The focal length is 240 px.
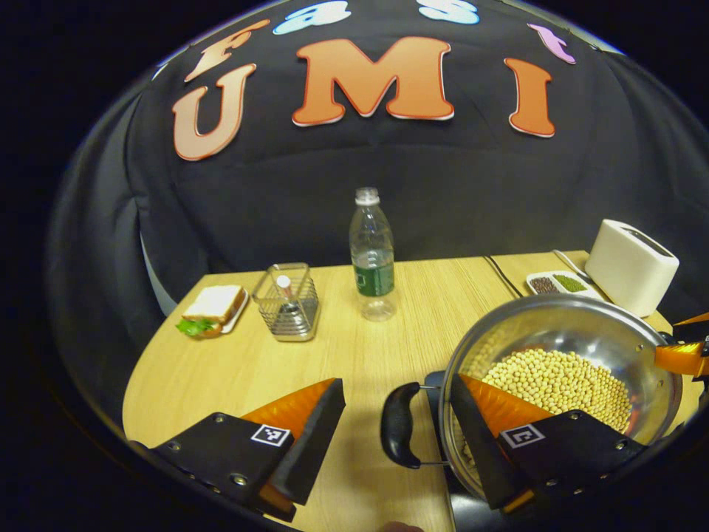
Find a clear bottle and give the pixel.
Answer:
(372, 254)

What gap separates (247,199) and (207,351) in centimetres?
37.3

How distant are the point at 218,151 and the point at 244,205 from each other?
0.166 m

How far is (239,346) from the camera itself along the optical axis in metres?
0.304

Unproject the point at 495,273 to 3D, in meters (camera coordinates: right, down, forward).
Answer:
(0.290, 0.018, 0.424)

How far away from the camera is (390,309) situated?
0.333 metres

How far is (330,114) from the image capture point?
14.09 inches

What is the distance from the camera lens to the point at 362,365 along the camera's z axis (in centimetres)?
26.6

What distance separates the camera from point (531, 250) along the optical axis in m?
0.552

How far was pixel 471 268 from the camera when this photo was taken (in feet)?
1.502

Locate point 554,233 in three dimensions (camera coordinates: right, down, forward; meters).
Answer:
(0.580, -0.117, 0.506)

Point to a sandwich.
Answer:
(213, 309)

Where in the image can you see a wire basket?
(286, 301)

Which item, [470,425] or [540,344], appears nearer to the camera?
[470,425]

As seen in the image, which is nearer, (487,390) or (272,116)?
(487,390)

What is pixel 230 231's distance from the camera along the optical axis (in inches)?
21.67

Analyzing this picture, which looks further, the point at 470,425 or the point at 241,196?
the point at 241,196

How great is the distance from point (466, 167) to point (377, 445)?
0.551m

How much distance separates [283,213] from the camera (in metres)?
0.518

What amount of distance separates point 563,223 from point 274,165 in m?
0.784
